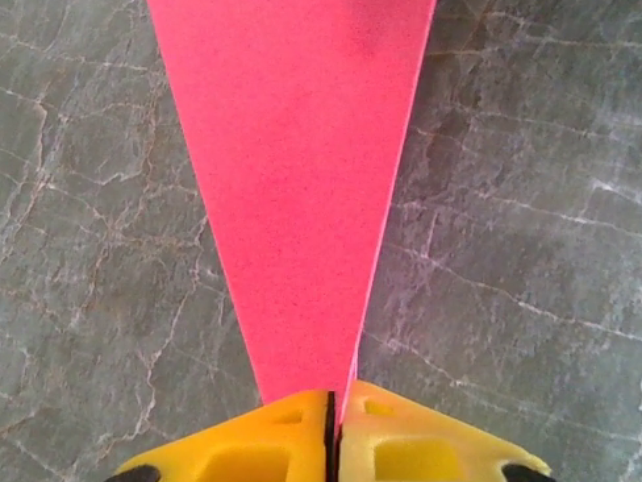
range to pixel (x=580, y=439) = 9.5 cm
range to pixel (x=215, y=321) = 12.1 cm
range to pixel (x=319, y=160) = 9.7 cm
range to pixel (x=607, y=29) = 9.8 cm
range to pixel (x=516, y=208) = 10.1 cm
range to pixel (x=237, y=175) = 10.3 cm
